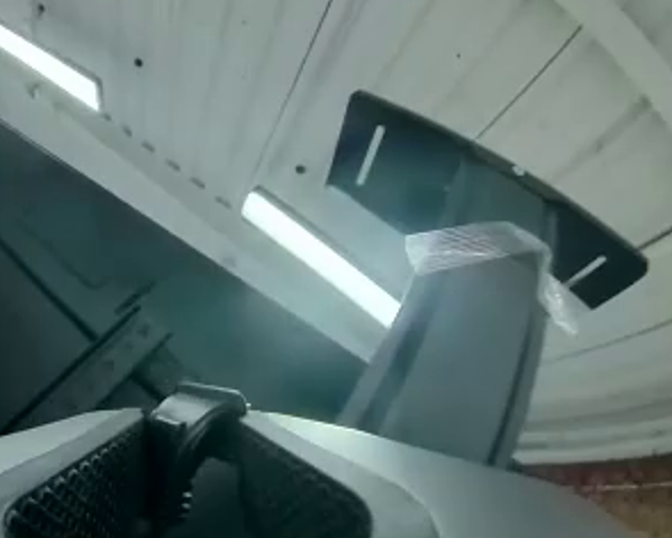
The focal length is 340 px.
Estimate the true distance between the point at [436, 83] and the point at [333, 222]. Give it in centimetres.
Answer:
95.8 centimetres
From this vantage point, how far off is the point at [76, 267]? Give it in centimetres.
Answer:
23.1 centimetres
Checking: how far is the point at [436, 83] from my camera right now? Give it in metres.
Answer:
1.250 metres
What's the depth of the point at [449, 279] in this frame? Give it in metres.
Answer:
0.178 metres
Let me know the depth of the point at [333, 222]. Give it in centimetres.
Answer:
201.5 centimetres
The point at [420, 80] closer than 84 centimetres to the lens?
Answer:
Nope
